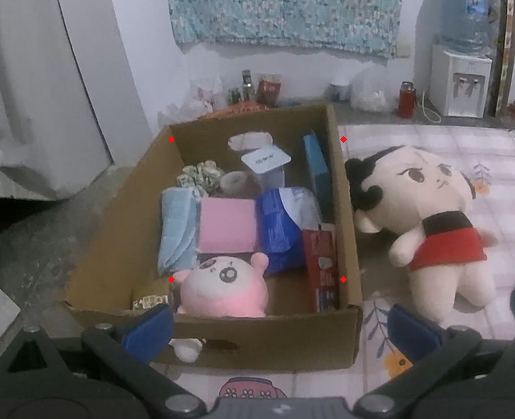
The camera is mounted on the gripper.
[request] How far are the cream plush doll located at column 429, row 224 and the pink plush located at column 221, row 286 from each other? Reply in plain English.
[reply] My estimate is 22.6 cm.
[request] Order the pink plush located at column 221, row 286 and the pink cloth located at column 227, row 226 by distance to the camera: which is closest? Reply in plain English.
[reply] Pretty sure it's the pink plush.
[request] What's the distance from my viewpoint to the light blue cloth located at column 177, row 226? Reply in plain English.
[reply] Its depth is about 45.9 cm.
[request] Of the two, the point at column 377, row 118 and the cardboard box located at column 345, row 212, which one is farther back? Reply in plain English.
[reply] The point at column 377, row 118, by depth.
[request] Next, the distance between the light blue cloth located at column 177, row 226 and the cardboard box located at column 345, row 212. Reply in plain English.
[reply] Estimated: 24.4 cm.
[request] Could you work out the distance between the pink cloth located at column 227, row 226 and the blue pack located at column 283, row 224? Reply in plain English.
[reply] Just about 7.7 cm.
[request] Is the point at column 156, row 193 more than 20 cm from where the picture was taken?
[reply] Yep.
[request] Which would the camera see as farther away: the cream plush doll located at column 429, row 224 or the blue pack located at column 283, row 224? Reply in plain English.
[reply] The blue pack, it's more distant.
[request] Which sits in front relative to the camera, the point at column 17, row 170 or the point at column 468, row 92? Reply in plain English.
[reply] Going with the point at column 17, row 170.
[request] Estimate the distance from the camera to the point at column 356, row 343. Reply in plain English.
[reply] It's about 26.9 cm away.
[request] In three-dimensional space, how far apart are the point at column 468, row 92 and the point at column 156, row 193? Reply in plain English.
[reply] 166.3 cm or so.
